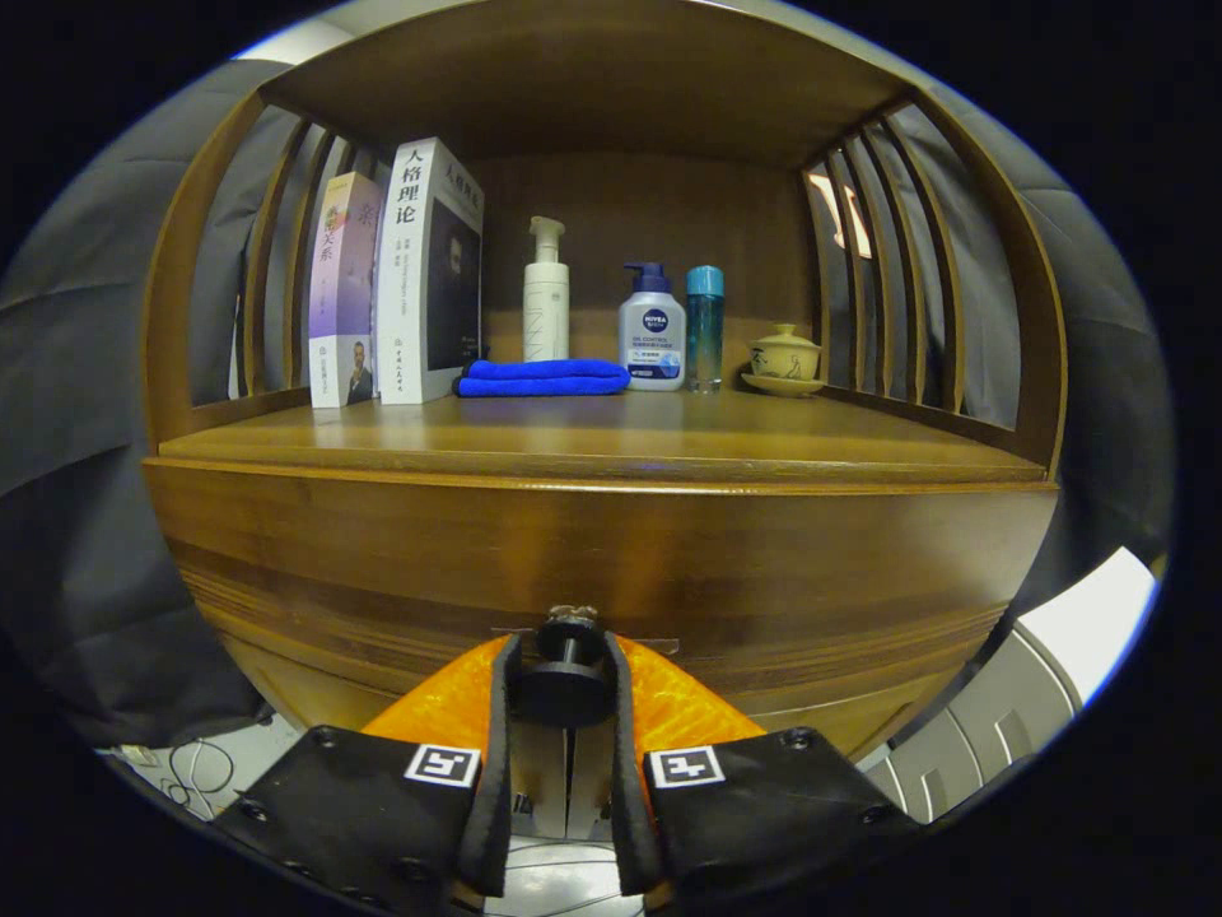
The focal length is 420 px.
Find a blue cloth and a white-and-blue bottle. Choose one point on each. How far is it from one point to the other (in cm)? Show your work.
Blue cloth: pixel (547, 367), depth ≈ 32.1 cm
White-and-blue bottle: pixel (649, 313), depth ≈ 34.1 cm
Difference across the image ≈ 11.0 cm
Depth difference = 34.1 − 32.1 = 2.0 cm
Distance = √(difference across the image² + depth difference²) = √(11.0² + 2.0²) = 11.2 cm
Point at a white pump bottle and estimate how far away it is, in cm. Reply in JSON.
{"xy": [542, 275], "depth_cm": 34.8}
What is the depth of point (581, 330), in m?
0.457
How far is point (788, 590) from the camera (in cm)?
14.0
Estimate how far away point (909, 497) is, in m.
0.126
